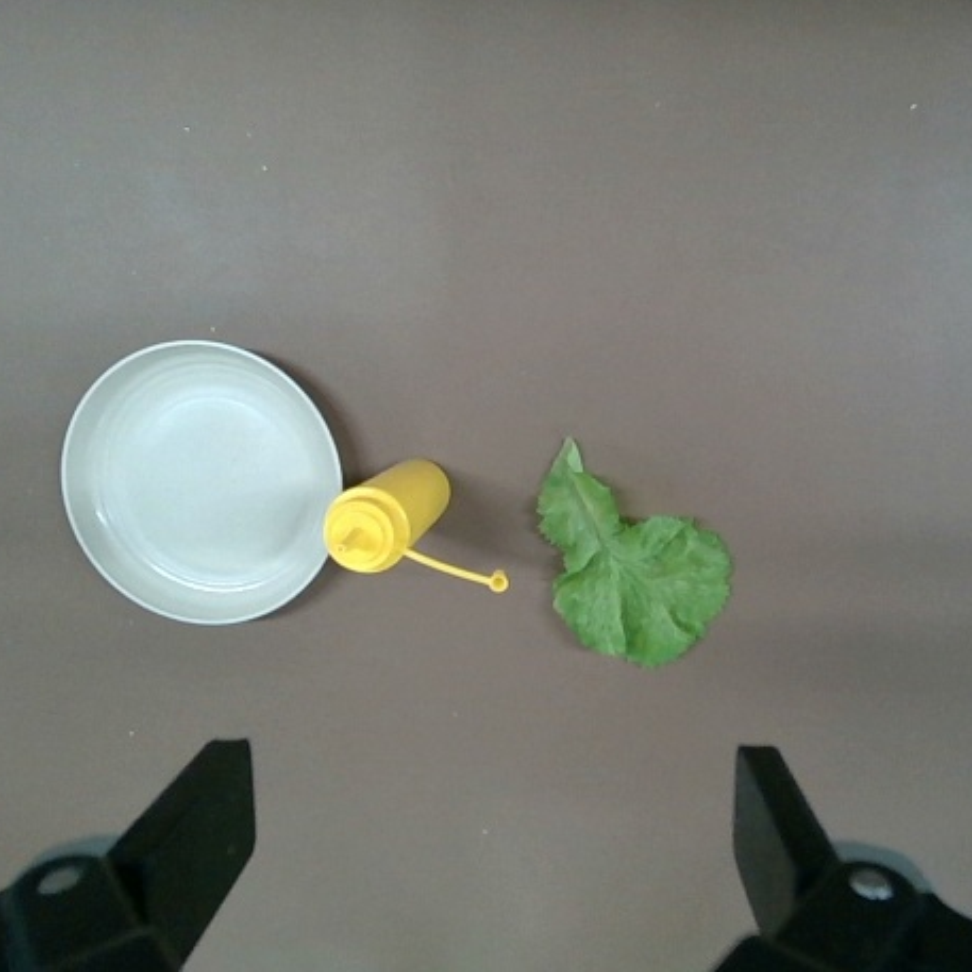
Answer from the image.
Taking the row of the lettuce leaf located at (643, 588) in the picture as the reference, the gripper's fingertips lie below it.
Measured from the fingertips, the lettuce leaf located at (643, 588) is 41.7 cm away.
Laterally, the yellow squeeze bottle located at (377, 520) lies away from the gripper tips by 8.1 cm to the left.
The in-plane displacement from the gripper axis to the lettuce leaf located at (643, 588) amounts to 7.5 cm to the right and 7.3 cm down.
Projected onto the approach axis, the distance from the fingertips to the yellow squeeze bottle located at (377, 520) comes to 27.5 cm.
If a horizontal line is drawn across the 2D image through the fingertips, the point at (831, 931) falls below it.
